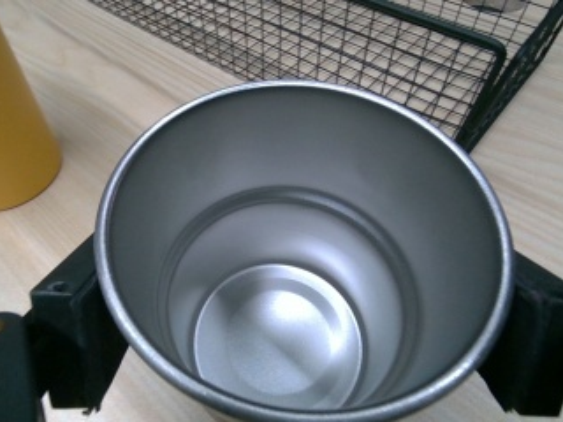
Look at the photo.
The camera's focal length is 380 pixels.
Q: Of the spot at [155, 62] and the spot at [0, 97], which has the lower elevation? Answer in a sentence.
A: It's the spot at [155, 62].
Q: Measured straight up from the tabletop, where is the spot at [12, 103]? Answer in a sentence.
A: Its height is 5.3 centimeters.
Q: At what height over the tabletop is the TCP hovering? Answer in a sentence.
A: The tips are 6.6 centimeters up.
